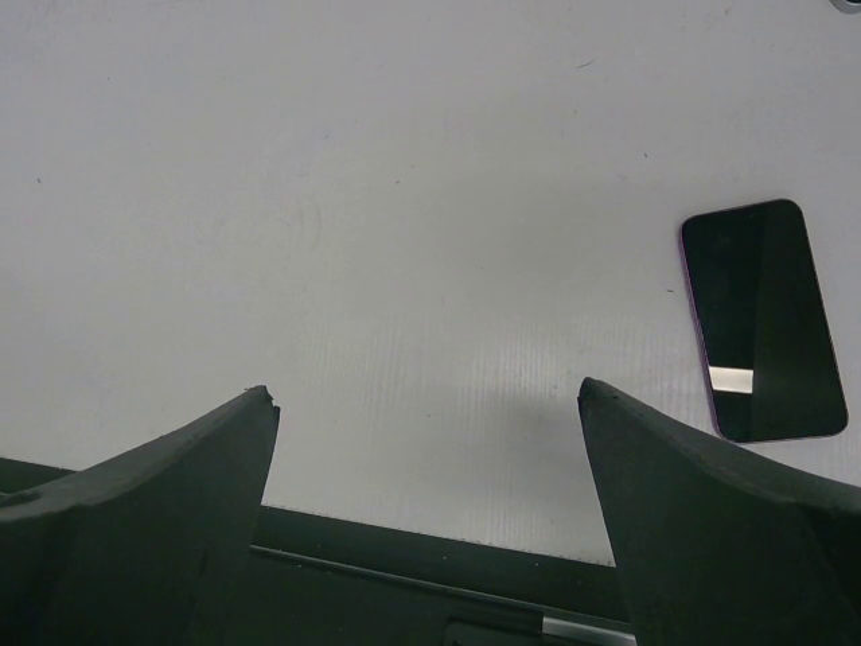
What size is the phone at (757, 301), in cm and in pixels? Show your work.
Actual size ≈ 14.6 cm
Edge pixels: (739, 207), (785, 439)
Size in the image = √((785 - 739)² + (439 - 207)²) = 237 px
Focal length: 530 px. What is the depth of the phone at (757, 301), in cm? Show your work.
Distance = focal length · actual size / size in the image = 530 · 14.6 / 237 = 32.6 cm
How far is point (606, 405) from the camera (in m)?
0.126
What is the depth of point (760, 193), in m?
0.331
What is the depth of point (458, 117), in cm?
39.6
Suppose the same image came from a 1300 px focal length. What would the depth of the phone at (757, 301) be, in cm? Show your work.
Distance = focal length · actual size / size in the image = 1300 · 14.6 / 237 = 80.1 cm
